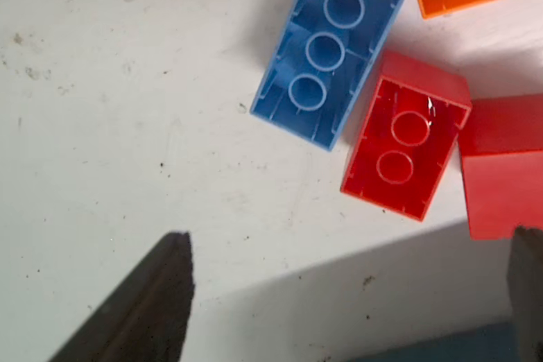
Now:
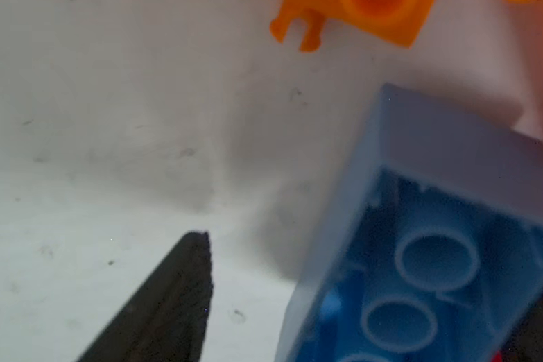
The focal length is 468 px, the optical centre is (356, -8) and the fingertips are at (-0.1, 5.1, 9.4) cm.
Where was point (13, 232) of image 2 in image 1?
[108, 55]
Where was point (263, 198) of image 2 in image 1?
[254, 16]
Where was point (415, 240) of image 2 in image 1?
out of view
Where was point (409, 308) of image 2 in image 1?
[330, 40]
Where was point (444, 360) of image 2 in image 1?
[346, 75]
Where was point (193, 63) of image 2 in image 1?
out of view
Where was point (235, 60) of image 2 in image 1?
out of view
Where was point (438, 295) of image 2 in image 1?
[345, 32]
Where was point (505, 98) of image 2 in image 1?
out of view
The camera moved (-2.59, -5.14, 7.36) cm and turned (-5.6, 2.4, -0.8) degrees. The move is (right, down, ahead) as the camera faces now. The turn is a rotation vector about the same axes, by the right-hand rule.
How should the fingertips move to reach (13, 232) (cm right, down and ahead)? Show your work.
Match in image 1: (108, 55)
Lens distortion: small
Without the rotation = (108, 55) rotated by (5.6, -2.4, 0.8) degrees = (84, 6)
Shift in y = 6 - 232 = -226 px
Pixels from centre = 6 - (-8) = 14 px
Depth = (focal length * move down - pixels from centre * move ahead) / shift = (468 * (-5.14) - 14 * 7.36) / (-226) = (-2405.52 - 103.04) / (-226) = -2508.56 / (-226) = 11.1 cm
Right of the camera: about -8.2 cm
Down from the camera: about 5.3 cm
From the fingertips = (right, down, depth) - fingertips = (-8.2, 5.3, 11.1) - (-0.1, 5.1, 9.4) = (-8.1, 0.2, 1.7) cm
Between the fingers? no
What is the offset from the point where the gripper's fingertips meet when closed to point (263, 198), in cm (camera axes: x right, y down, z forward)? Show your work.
Match in image 1: (254, 16)
Lens distortion: small
Without the rotation = (254, 16) rotated by (5.6, -2.4, 0.8) degrees = (233, -31)
Shift in y = -31 - 198 = -229 px
Pixels from centre = -31 - (-8) = -23 px
Depth = (focal length * move down - pixels from centre * move ahead) / shift = (468 * (-5.14) - (-23) * 7.36) / (-229) = (-2405.52 - (-169.28)) / (-229) = -2236.24 / (-229) = 9.8 cm
Right of the camera: about -2.0 cm
Down from the camera: about 4.0 cm
From the fingertips = (right, down, depth) - fingertips = (-2.0, 4.0, 9.8) - (-0.1, 5.1, 9.4) = (-1.9, -1.1, 0.4) cm
Between the fingers? maybe
